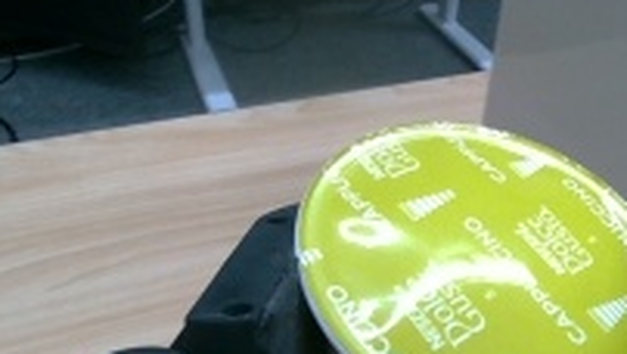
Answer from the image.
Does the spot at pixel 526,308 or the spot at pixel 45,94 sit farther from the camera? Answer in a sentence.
Of the two, the spot at pixel 526,308 and the spot at pixel 45,94, the farther is the spot at pixel 45,94.
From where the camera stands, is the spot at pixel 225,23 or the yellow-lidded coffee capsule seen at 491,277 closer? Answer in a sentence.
In this photo, of the spot at pixel 225,23 and the yellow-lidded coffee capsule seen at 491,277, the one closer to the camera is the yellow-lidded coffee capsule seen at 491,277.
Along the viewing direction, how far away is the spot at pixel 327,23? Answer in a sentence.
In camera coordinates, the spot at pixel 327,23 has a depth of 206.1 cm.
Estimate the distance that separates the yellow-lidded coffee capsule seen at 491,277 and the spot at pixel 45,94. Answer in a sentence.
Between the yellow-lidded coffee capsule seen at 491,277 and the spot at pixel 45,94, the distance is 175.3 cm.
